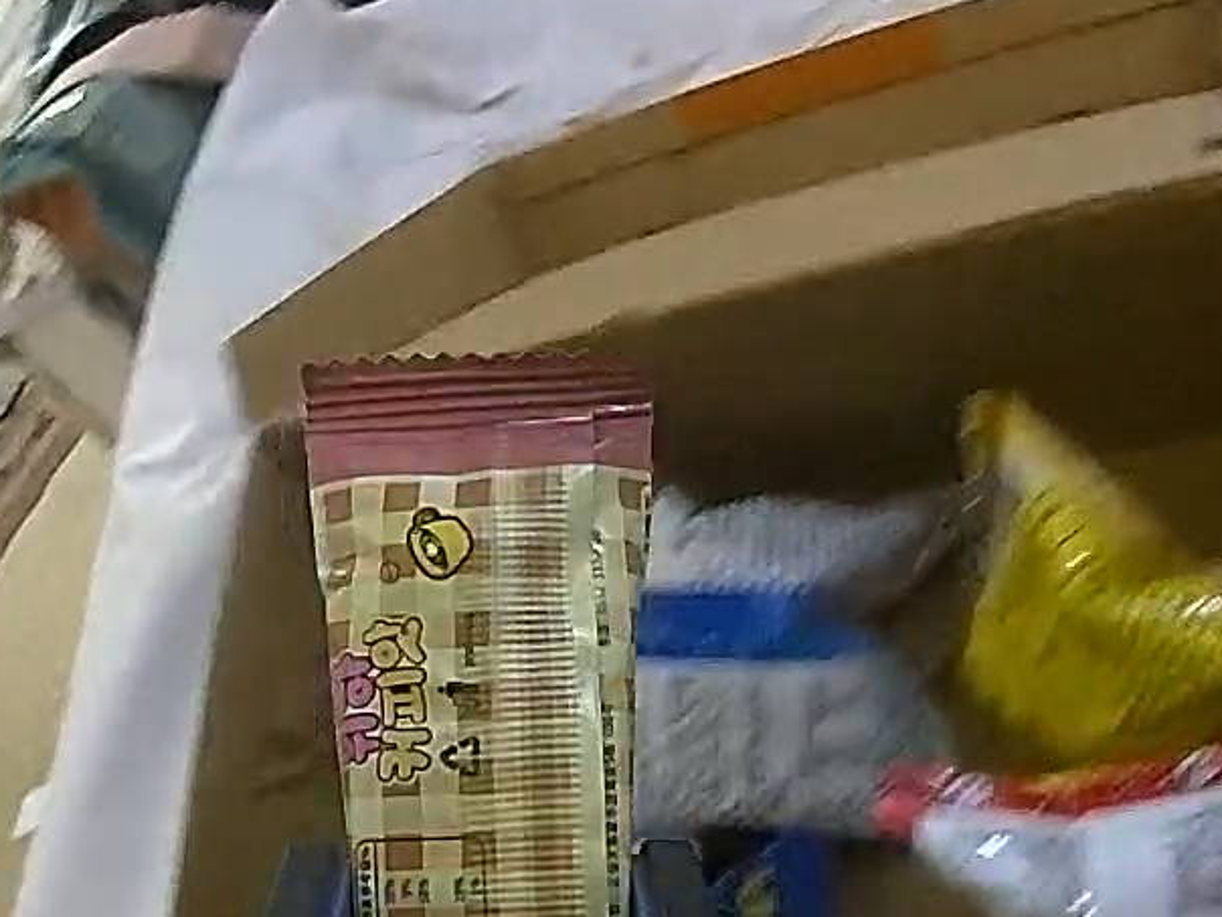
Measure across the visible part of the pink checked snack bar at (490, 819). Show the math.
Real size ≈ 2.8 cm
Edge pixels: (340, 823), (630, 817)
Size in the image = √((630 − 340)² + (823 − 817)²) = 290 px
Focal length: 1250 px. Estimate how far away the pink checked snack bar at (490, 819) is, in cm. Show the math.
Depth = focal length × real size ÷ size in the image = 1250 × 2.8 ÷ 290 = 12.1 cm
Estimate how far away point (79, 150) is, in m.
0.611
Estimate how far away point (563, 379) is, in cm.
12.7
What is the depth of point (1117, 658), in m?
0.220
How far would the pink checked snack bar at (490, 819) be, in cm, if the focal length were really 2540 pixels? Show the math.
Depth = focal length × real size ÷ size in the image = 2540 × 2.8 ÷ 290 = 24.5 cm
